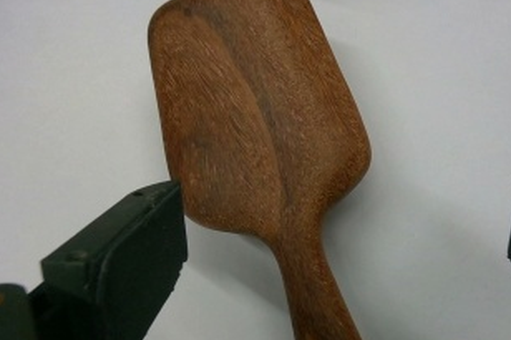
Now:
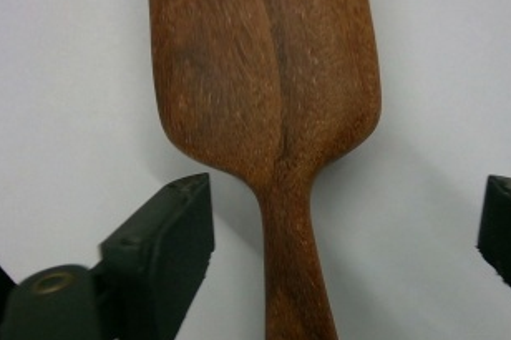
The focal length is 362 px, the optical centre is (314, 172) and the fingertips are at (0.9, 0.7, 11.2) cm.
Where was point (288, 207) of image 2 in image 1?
[301, 250]
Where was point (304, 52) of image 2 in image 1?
[288, 114]
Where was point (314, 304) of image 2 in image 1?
out of view
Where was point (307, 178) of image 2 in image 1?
[314, 220]
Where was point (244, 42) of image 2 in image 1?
[237, 118]
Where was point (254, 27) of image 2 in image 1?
[243, 104]
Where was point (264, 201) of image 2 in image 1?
[278, 250]
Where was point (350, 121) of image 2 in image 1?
[343, 162]
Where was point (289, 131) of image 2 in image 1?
[288, 181]
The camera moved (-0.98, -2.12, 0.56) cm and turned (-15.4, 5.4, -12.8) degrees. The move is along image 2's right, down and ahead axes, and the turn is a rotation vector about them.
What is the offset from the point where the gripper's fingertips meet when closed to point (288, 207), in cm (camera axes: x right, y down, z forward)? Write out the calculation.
In image 1: (301, 250)
Lens distortion: small
Without the rotation = (301, 250) rotated by (15.4, -5.4, 12.8) degrees = (261, 144)
Disparity in y = 144 - 207 = -63 px
Pixels from centre = 144 - 172 = -28 px
Depth = (focal length * move down - pixels from centre * move ahead) / disparity = (362 * (-2.12) - (-28) * 0.56) / (-63) = (-767.44 - (-15.68)) / (-63) = -751.76 / (-63) = 11.9 cm
Right of the camera = (x - centre x) * depth / focal length = (288 - 314) * 11.9 / 362 = -0.9 cm
Down from the camera = (y - centre y) * depth / focal length = (207 - 172) * 11.9 / 362 = 1.2 cm
Offset = (right, down, depth) - fingertips = (-0.9, 1.2, 11.9) - (0.9, 0.7, 11.2) = (-1.8, 0.5, 0.7) cm
Between the fingers? yes
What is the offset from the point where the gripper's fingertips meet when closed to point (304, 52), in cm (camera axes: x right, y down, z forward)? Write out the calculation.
In image 1: (288, 114)
Lens distortion: small
Without the rotation = (288, 114) rotated by (15.4, -5.4, 12.8) degrees = (276, -2)
Disparity in y = -2 - 52 = -54 px
Pixels from centre = -2 - 172 = -174 px
Depth = (focal length * move down - pixels from centre * move ahead) / disparity = (362 * (-2.12) - (-174) * 0.56) / (-54) = (-767.44 - (-97.44)) / (-54) = -670 / (-54) = 12.4 cm
Right of the camera = (x - centre x) * depth / focal length = (304 - 314) * 12.4 / 362 = -0.3 cm
Down from the camera = (y - centre y) * depth / focal length = (52 - 172) * 12.4 / 362 = -4.1 cm
Offset = (right, down, depth) - fingertips = (-0.3, -4.1, 12.4) - (0.9, 0.7, 11.2) = (-1.2, -4.8, 1.2) cm
Between the fingers? no
